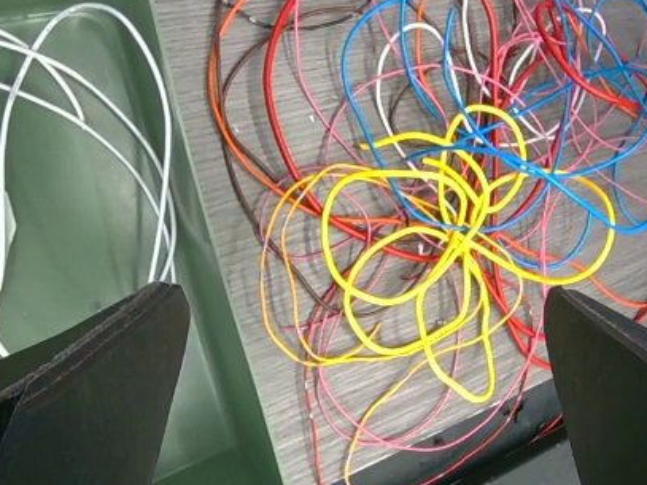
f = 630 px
Prompt: For this image, determine the depth of the surface at x=501, y=73.
A) 3.3 in
B) 6.3 in
C) 12.0 in
Response: C

Prompt: For this image, determine the depth of the surface at x=205, y=7.
A) 5.2 in
B) 2.7 in
C) 9.9 in
Response: C

Prompt: For this image, determine the depth of the surface at x=340, y=368.
A) 20.0 in
B) 11.7 in
Response: B

Prompt: For this image, determine the depth of the surface at x=148, y=201.
A) 9.9 in
B) 4.9 in
C) 7.0 in
D) 3.4 in
Response: A

